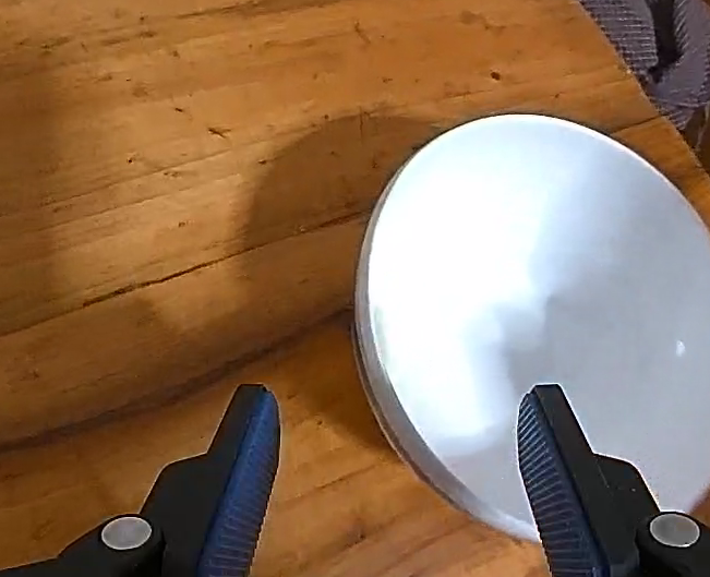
Distance between point (389, 472) and point (145, 154) please
(Unit: cm) Number only. 12.6
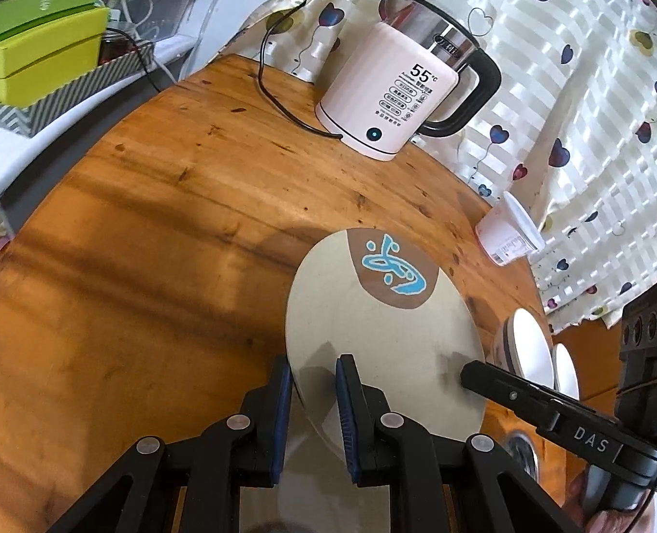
Distance between point (111, 329) and point (336, 129) please
(Unit: cm) Number only. 36.3
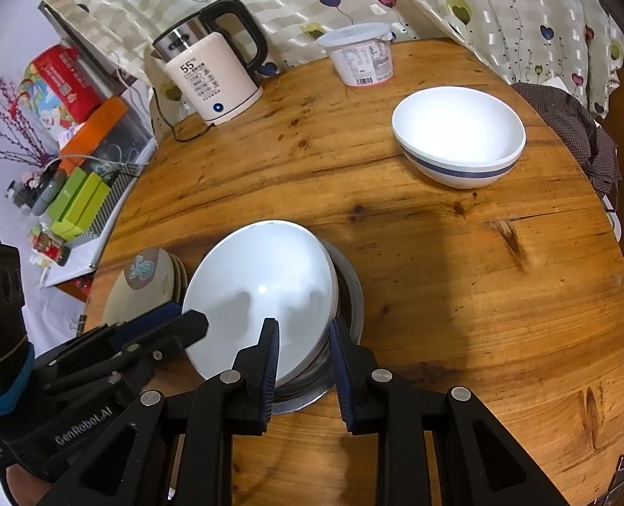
Distance between point (326, 396) and point (216, 108) please
(Unit: cm) Number only. 51.3
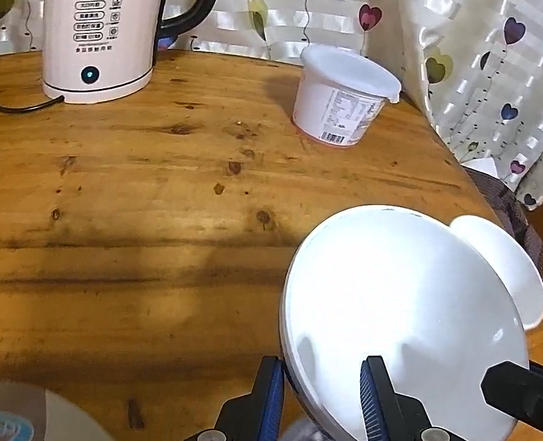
Distance between point (163, 427) and point (105, 57) please
(Unit: cm) Number only. 35.7
